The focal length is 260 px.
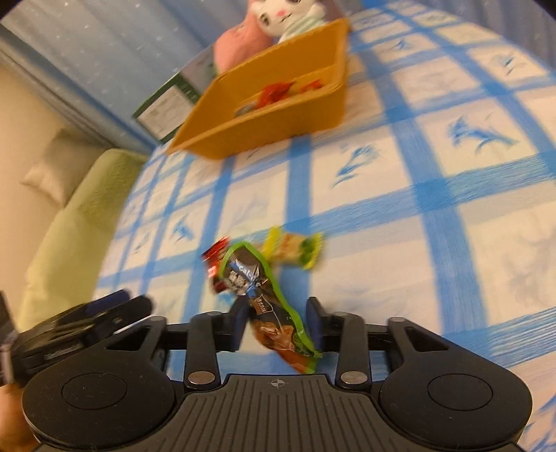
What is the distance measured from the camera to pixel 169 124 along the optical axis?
57.4 cm

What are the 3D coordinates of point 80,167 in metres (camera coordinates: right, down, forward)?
(-1.119, -0.418, 1.123)

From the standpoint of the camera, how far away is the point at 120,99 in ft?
3.356

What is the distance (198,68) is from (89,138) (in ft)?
4.091

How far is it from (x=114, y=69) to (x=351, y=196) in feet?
4.229

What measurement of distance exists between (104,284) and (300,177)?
41.5 centimetres

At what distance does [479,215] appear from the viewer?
0.138 m

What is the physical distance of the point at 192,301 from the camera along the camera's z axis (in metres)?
0.254

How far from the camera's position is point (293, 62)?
0.346 m

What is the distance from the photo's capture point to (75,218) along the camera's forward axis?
1047mm

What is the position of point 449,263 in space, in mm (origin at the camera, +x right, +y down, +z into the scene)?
(109, 14, 138)

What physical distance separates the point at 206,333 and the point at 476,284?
15.0cm

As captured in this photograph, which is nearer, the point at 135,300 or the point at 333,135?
the point at 135,300

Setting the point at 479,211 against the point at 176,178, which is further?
the point at 176,178

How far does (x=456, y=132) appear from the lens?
0.570 ft

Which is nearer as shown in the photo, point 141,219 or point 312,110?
point 312,110

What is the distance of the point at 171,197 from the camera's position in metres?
0.407

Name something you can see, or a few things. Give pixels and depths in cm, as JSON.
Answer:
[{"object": "green-edged dark snack packet", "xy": [267, 296], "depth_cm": 13.9}, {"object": "yellow-green candy", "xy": [295, 245], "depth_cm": 19.8}]
